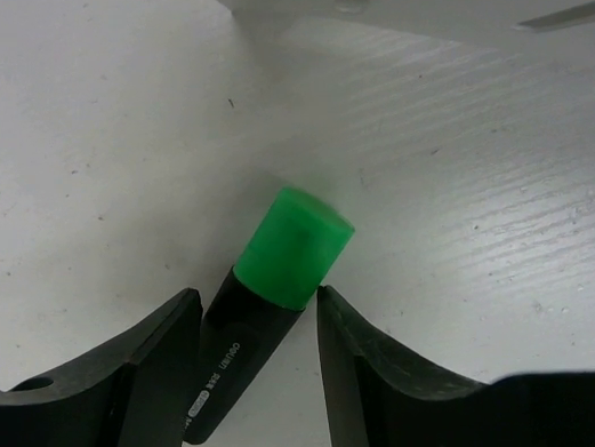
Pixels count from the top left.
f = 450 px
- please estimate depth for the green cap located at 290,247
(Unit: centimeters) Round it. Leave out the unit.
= 13
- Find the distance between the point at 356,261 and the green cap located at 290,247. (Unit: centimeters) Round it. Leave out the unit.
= 3
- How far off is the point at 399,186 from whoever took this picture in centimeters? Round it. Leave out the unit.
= 14
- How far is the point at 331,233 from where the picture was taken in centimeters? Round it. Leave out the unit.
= 13
